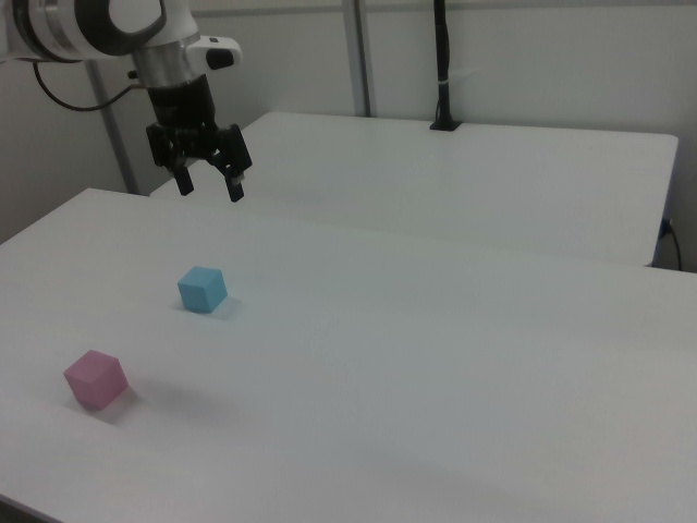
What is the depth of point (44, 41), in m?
0.711
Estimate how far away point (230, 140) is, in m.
0.835
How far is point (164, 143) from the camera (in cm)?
91.1
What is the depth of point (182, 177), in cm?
92.6
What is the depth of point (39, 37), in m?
0.709
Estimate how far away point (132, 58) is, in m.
0.795
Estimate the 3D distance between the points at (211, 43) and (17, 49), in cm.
21.4
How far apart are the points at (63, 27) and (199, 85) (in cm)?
17.7
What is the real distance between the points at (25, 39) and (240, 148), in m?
0.267
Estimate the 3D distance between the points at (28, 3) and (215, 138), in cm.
25.9
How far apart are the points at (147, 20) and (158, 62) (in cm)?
7.2
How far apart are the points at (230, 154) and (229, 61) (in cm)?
11.3
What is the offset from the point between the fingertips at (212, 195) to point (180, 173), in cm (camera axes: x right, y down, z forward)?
-4.6, -3.0, 0.0
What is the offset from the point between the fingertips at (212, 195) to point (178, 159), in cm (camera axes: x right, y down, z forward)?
-4.2, -4.6, -2.7
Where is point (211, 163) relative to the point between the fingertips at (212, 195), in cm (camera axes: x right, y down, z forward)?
1.1, -3.5, -6.0
